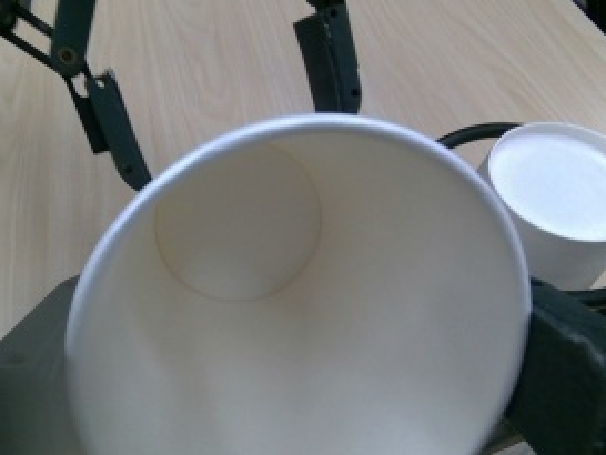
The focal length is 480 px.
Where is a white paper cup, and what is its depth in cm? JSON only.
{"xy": [305, 334], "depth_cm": 12.6}
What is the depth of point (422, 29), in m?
0.443
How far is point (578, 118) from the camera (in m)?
0.380
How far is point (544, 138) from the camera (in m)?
0.181
